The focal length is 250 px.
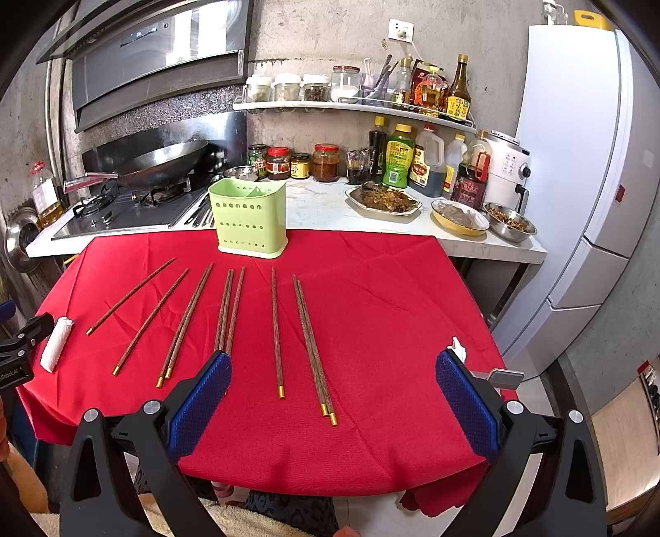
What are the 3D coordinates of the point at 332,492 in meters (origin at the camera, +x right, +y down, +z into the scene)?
(-0.001, 0.228, 0.207)

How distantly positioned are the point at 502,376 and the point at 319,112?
2.991 ft

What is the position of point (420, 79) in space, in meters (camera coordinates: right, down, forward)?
(0.295, -0.679, 0.611)

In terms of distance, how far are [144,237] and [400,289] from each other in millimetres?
629

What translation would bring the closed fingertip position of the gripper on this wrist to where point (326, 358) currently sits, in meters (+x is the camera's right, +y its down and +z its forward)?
(-0.010, 0.065, 0.201)

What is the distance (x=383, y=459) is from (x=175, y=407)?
25.3 cm

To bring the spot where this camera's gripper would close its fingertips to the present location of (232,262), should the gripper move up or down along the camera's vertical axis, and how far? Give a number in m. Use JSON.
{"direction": "up", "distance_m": 0.076}

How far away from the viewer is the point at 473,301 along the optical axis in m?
0.432

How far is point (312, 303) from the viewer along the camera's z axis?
1.328ft

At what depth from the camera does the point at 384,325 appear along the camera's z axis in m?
0.381

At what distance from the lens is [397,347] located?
35.1 centimetres

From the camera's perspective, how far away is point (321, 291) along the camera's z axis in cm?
42.7

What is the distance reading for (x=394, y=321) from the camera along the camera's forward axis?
38.7cm

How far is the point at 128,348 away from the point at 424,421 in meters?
0.435

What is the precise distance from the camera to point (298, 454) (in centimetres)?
23.2

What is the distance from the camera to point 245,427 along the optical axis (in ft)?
0.811

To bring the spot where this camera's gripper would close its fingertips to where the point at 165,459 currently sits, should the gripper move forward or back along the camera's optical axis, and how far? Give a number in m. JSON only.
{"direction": "back", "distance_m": 0.086}

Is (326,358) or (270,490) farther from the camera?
(326,358)

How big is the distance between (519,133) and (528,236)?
51.3 centimetres

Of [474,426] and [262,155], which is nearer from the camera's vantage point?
[474,426]

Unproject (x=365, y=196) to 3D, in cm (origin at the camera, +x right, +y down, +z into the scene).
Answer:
(9.2, -24.3, 69.0)

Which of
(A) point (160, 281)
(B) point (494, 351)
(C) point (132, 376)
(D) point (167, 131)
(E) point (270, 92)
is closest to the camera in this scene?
(C) point (132, 376)

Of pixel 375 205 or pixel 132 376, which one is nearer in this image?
pixel 132 376

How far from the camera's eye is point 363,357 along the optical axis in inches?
13.22

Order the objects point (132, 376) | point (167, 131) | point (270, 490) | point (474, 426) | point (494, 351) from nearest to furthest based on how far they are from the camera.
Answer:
point (474, 426) < point (270, 490) < point (132, 376) < point (494, 351) < point (167, 131)

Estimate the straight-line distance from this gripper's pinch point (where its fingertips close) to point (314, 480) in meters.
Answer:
0.194

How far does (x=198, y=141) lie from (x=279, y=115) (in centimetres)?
31.2
